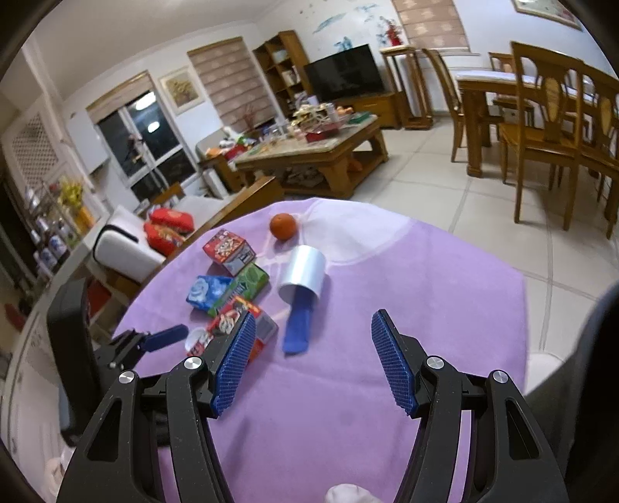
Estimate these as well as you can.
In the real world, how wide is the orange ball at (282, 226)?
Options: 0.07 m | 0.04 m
0.04 m
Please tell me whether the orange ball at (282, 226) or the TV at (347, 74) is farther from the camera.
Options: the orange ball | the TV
the TV
